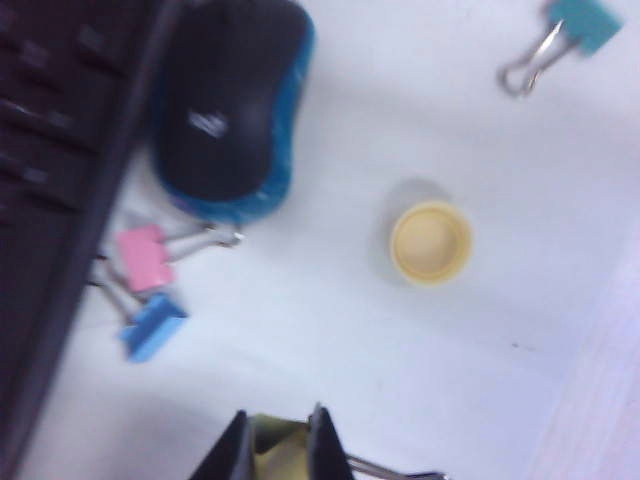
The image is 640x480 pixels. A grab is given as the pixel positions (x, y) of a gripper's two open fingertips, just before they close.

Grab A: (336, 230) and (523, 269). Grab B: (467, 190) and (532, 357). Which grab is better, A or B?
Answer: A

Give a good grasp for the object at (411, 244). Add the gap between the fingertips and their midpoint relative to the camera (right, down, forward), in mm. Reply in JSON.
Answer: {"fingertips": [[404, 182], [455, 306]], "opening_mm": 54, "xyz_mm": [41, 1, 184]}

